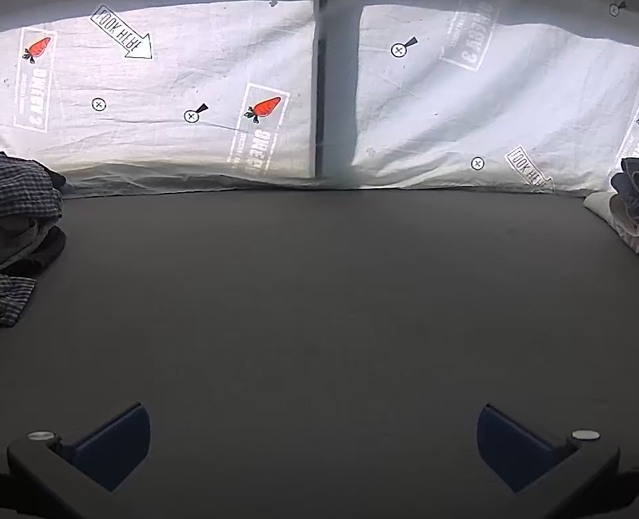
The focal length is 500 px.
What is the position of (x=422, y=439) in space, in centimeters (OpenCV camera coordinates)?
(9.4, 16.2, 42.5)

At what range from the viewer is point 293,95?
0.89 meters

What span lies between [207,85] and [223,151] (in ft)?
0.46

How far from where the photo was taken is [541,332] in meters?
0.57

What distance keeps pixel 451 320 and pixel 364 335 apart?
0.12 metres

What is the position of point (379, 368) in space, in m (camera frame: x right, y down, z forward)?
(0.064, 0.114, 0.513)

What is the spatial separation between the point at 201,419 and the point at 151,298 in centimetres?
23.0

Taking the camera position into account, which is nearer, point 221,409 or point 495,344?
point 221,409

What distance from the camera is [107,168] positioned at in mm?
954

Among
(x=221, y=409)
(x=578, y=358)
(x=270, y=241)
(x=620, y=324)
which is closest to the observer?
(x=221, y=409)

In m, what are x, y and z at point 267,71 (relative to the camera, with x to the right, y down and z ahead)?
(-0.095, -0.347, 0.870)

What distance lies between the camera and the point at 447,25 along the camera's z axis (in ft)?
2.72

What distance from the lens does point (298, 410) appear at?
1.493 feet

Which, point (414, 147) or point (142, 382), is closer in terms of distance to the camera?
point (142, 382)

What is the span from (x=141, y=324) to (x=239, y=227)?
0.28 m

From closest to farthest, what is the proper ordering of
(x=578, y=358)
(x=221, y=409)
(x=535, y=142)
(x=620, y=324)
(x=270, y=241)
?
(x=221, y=409)
(x=578, y=358)
(x=620, y=324)
(x=270, y=241)
(x=535, y=142)

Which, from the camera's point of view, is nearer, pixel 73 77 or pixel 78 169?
pixel 73 77

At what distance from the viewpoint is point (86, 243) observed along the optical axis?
75.3 centimetres

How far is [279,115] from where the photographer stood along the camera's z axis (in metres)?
0.92

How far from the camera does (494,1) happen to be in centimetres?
80.4

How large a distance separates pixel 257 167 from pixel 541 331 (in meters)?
0.62

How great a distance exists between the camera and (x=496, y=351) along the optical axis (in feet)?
1.77

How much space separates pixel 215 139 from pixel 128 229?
0.859 feet
